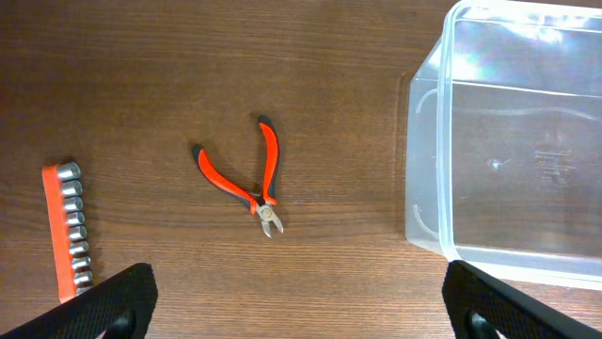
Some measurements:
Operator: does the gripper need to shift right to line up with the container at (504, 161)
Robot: Yes
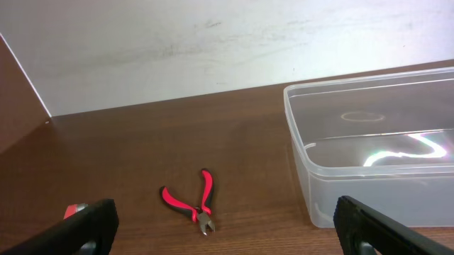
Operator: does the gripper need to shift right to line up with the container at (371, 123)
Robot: Yes
